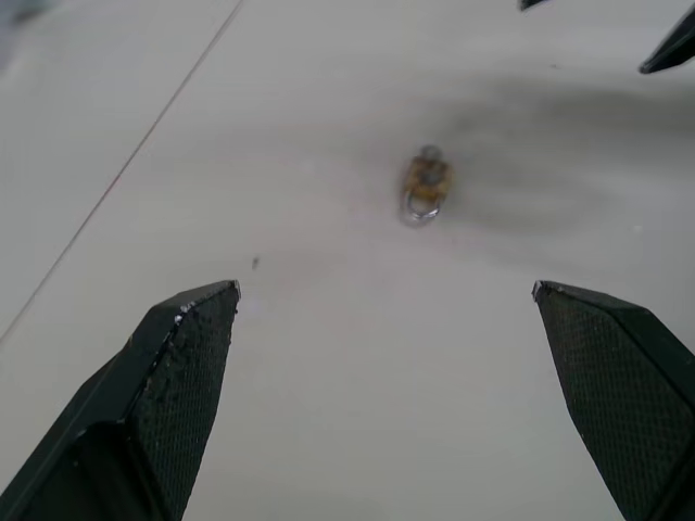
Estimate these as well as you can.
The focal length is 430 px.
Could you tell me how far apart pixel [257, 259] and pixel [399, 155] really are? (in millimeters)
About 101 mm
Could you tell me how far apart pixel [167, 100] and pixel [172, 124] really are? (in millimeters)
About 26 mm
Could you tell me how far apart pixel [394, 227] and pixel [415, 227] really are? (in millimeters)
About 10 mm
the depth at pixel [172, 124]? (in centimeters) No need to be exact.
About 26 cm
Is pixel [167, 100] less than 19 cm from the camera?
No
